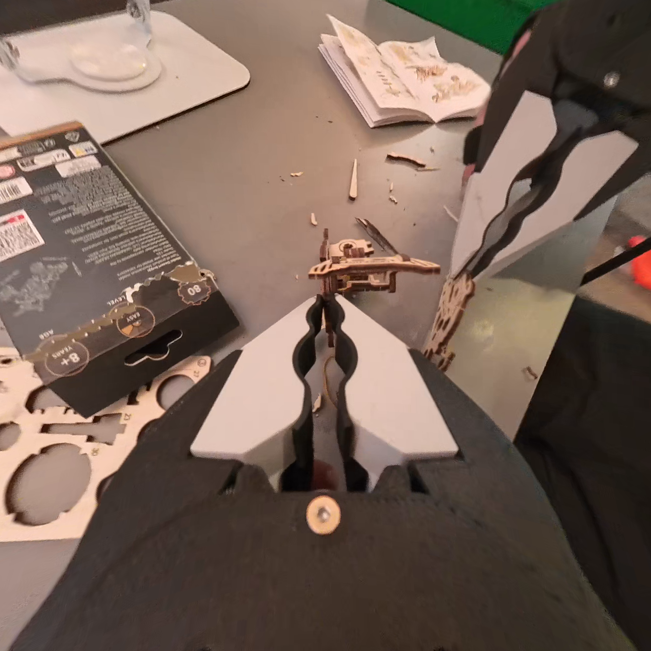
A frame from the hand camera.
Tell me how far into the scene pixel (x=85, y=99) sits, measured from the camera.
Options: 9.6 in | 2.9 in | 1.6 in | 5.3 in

9.6 in

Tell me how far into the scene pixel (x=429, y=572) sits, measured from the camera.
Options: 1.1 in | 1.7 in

1.7 in

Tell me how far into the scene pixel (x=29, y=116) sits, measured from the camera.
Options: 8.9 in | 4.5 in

8.9 in

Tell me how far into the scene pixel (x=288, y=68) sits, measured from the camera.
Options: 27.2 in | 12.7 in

12.7 in

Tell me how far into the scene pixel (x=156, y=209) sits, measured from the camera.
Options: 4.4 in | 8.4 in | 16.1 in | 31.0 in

8.4 in

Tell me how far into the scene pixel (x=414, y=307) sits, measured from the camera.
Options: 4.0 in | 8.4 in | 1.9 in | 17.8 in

8.4 in

